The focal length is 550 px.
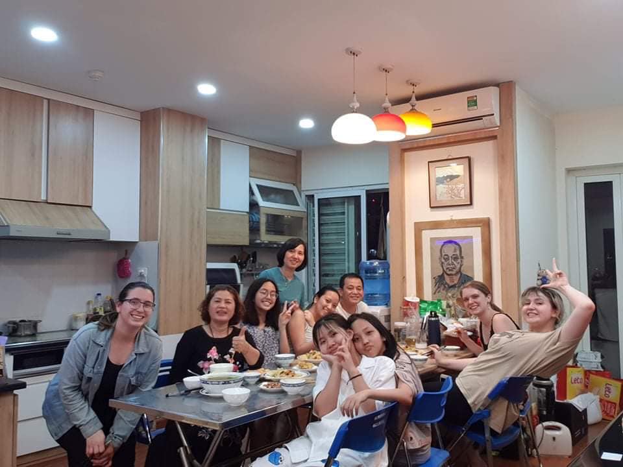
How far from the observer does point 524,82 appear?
4.23 metres

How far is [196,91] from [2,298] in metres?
2.12

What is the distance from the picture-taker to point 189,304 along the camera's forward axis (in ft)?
15.7

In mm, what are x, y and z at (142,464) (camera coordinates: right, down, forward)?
(-1102, 1503, 3594)

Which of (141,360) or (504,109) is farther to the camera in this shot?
(504,109)

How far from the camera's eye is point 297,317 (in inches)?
134

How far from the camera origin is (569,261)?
5.21 meters

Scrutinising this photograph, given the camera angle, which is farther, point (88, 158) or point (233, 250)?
point (233, 250)

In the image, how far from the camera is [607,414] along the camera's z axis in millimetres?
4609

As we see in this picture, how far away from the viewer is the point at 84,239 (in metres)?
4.15

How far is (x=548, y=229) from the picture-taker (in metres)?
4.91

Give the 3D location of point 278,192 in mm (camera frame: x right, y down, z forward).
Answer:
(-370, -456, 6098)

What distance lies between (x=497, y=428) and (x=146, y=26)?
2.89m

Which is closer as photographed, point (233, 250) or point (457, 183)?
point (457, 183)

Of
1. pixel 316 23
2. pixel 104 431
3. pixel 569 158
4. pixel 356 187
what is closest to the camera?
pixel 104 431

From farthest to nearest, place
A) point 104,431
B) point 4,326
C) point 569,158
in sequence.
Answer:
1. point 569,158
2. point 4,326
3. point 104,431

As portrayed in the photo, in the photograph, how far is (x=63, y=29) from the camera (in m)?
3.18

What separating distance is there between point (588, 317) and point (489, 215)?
6.79ft

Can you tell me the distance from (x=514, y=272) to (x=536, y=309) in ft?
4.31

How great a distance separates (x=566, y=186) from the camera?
17.2 ft

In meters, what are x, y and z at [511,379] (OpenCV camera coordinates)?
(0.97, 0.71, 2.67)

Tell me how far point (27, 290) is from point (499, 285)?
3637mm

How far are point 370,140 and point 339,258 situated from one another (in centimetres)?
297
